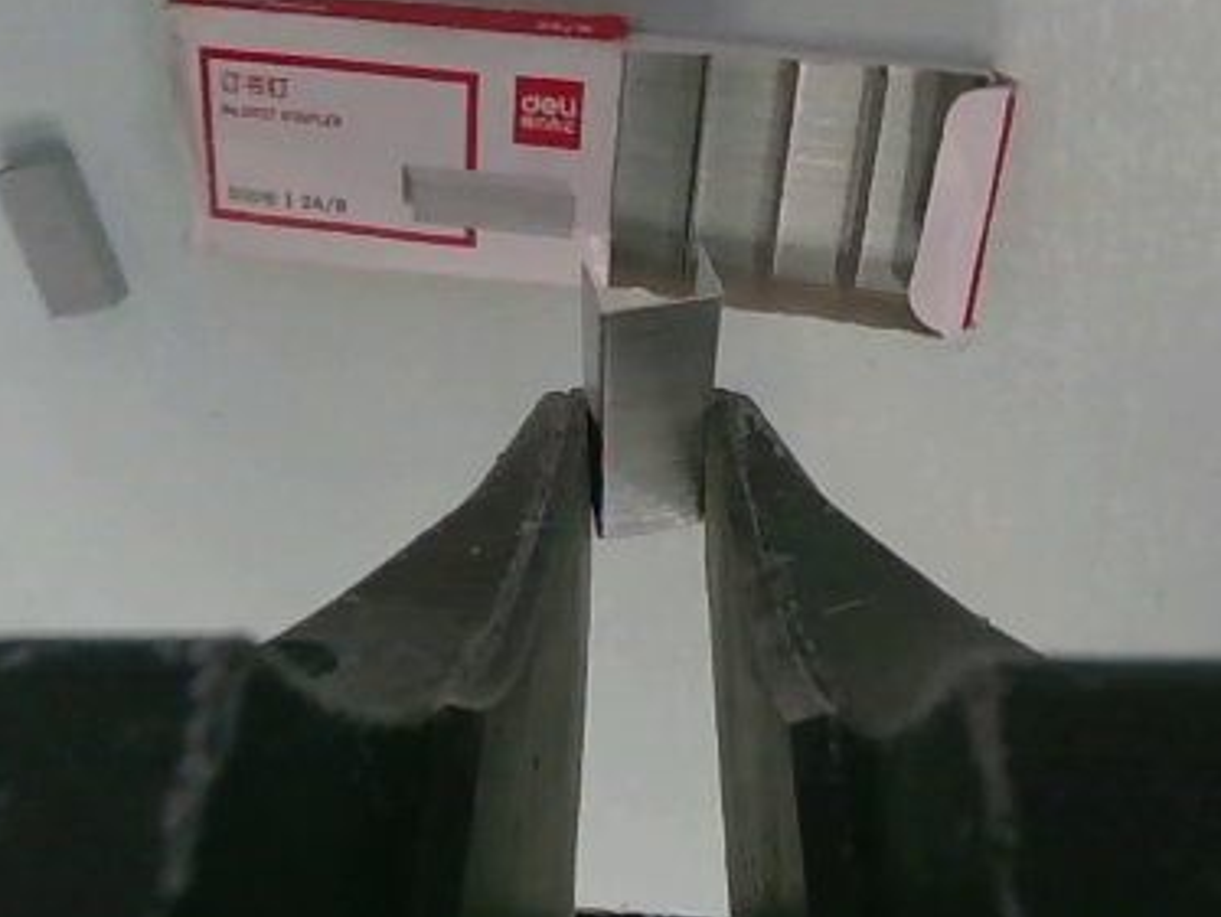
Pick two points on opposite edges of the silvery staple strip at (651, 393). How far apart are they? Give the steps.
Physical size: about 1.3 cm
Opposite edges: (589, 393), (713, 393)
Apparent size = 713 - 589 = 124 px
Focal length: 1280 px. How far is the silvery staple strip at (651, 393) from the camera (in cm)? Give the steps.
Distance = focal length * physical size / apparent size = 1280 * 1.3 / 124 = 13.4 cm
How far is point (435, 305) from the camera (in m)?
0.208
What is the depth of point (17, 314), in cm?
22.1
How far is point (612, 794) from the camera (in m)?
0.246
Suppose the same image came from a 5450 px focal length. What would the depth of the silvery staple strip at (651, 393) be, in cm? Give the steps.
Distance = focal length * physical size / apparent size = 5450 * 1.3 / 124 = 57.1 cm
